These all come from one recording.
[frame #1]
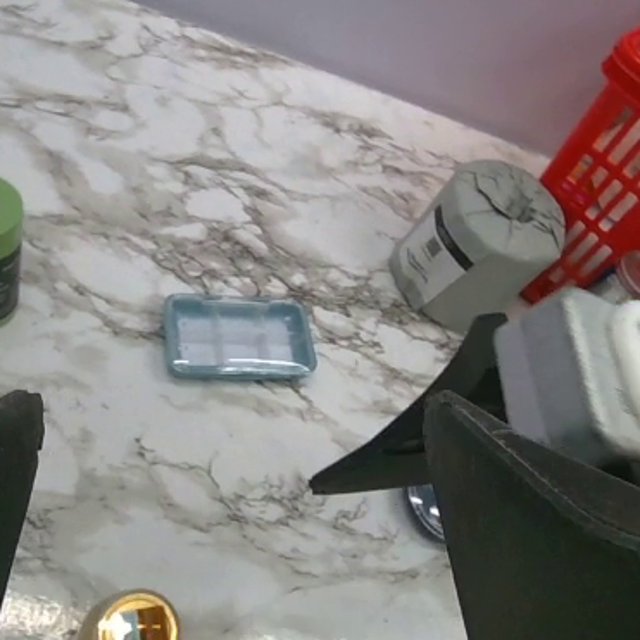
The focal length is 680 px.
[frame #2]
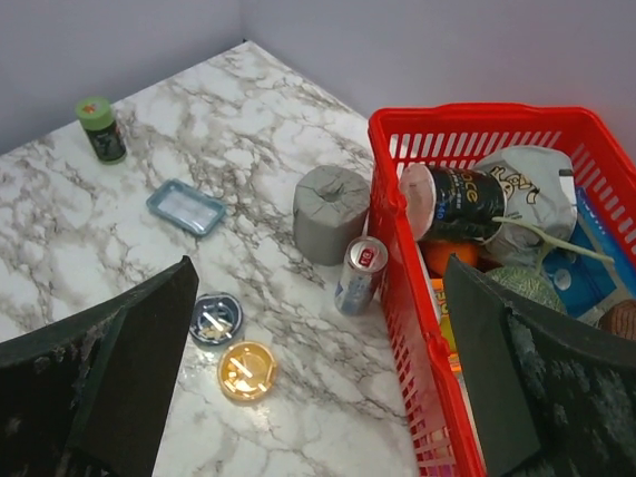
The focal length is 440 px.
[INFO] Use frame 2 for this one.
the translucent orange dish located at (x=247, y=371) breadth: 7.3 cm
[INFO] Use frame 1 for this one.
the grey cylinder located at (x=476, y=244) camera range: 52.4 cm
